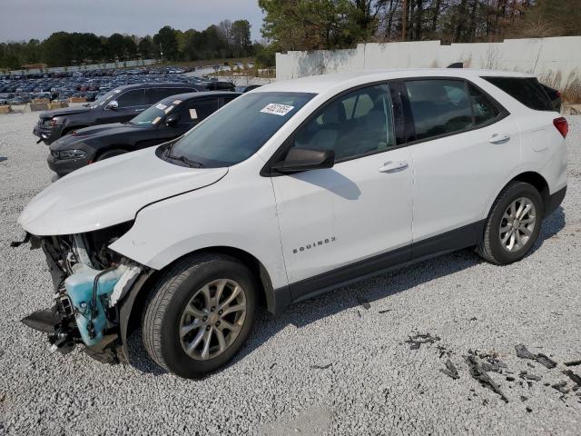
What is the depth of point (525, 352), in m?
2.883
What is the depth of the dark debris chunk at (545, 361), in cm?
280.3
